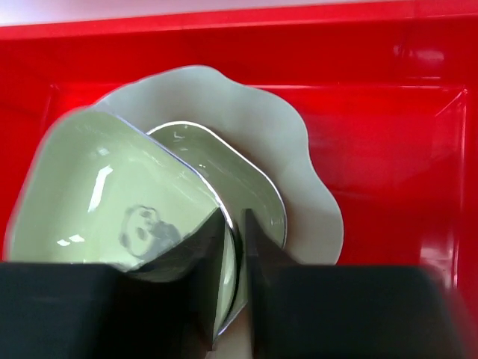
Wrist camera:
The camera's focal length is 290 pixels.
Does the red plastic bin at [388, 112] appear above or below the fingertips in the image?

The red plastic bin at [388, 112] appears above the fingertips in the image.

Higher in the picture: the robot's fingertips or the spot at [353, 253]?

In the picture, the robot's fingertips appear higher than the spot at [353, 253].

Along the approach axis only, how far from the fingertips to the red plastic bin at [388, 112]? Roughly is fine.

I'd say 10 centimeters.

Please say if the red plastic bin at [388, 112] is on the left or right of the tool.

Right for the red plastic bin at [388, 112].

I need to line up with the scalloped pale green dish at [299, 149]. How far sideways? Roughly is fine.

Probably 4 centimeters right.

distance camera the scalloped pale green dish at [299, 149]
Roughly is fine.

Looks like 17 centimeters.

